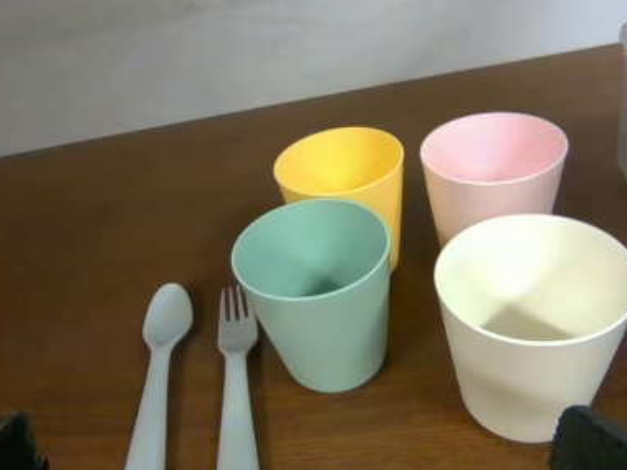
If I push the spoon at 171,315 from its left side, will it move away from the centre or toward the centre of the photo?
toward the centre
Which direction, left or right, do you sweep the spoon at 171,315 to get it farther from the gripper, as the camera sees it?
left
